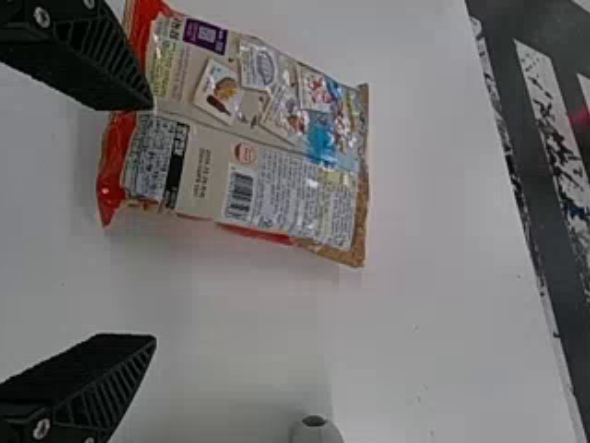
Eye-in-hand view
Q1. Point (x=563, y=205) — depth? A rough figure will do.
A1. 83 in

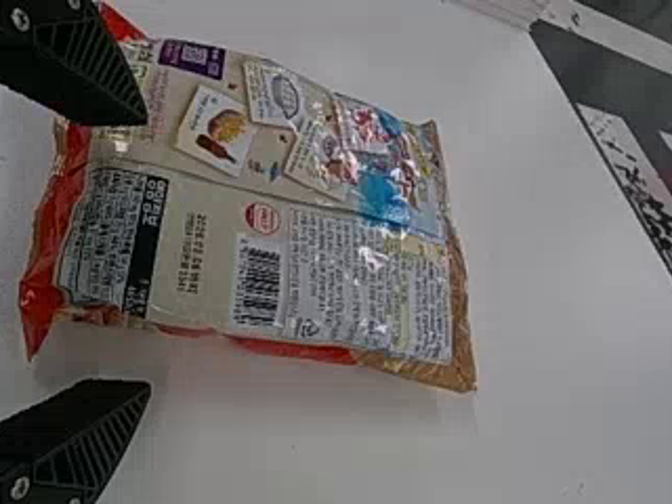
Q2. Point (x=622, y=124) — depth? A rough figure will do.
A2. 104 in

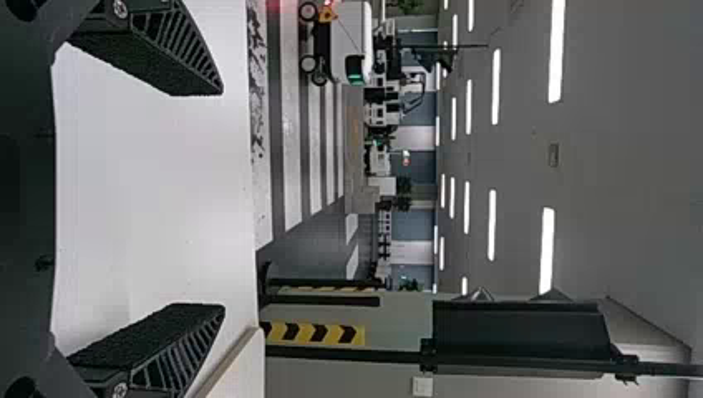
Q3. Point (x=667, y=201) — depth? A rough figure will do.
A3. 89 in

